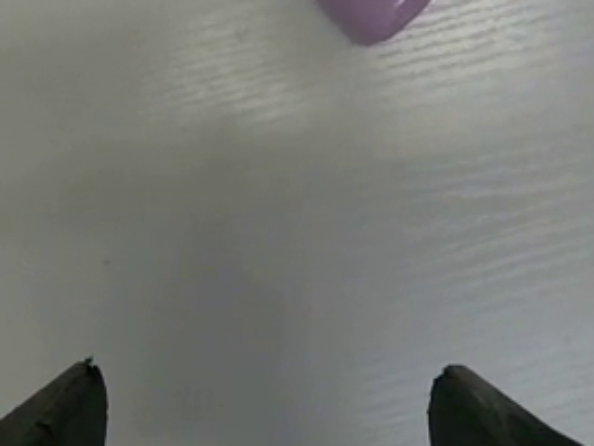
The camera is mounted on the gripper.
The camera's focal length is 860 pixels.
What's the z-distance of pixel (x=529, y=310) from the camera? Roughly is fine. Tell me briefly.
Pixel (x=529, y=310) sits about 25 cm away.
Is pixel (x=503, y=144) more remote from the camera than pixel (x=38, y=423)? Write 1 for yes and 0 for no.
1
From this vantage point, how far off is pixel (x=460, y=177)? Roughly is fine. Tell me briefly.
Estimated at 24 cm.
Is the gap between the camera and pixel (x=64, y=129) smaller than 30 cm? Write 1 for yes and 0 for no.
1
